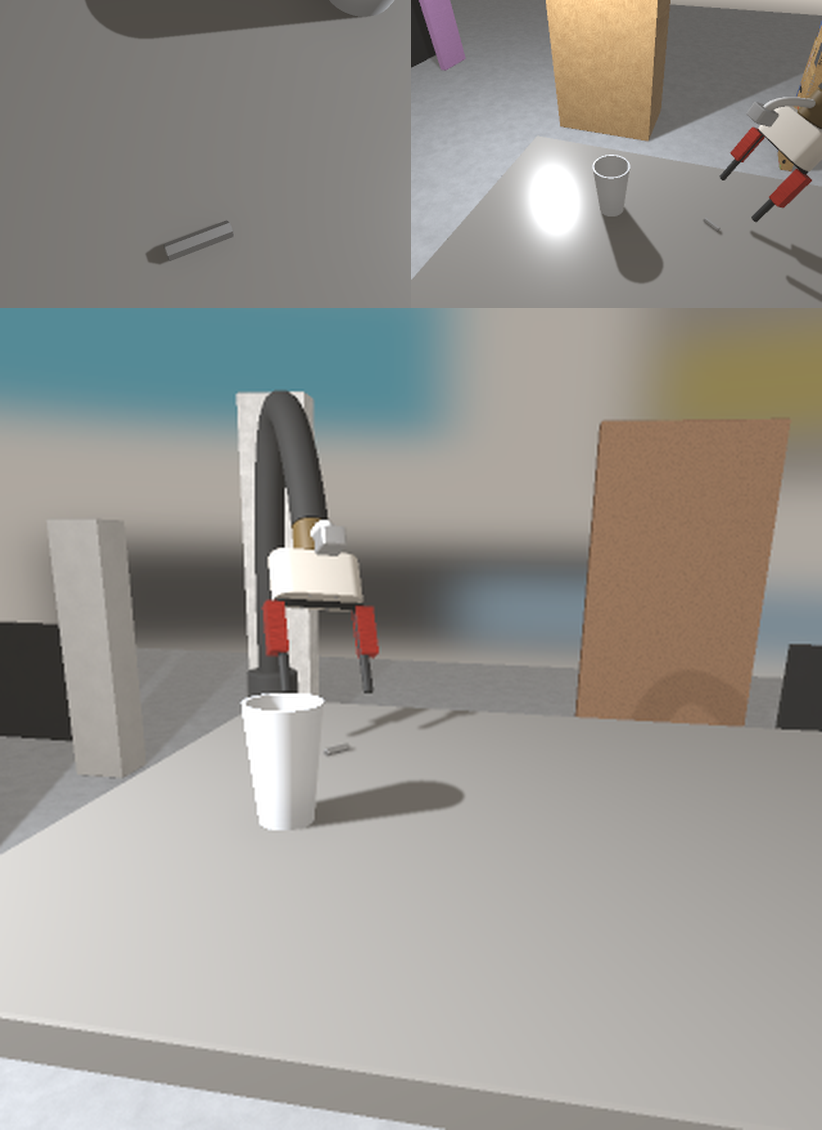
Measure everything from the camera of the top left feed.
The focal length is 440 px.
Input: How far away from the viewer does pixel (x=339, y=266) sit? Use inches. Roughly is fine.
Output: It's roughly 9 inches from the lens.
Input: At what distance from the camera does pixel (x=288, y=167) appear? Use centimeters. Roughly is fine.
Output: Pixel (x=288, y=167) sits about 25 centimeters away.
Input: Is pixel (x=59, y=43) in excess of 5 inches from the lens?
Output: Yes.
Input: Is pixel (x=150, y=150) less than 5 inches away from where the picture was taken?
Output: No.
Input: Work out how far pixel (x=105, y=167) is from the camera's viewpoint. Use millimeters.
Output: Approximately 242 millimeters.
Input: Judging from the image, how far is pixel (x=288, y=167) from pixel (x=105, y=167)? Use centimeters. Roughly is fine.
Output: Looks like 10 centimeters.
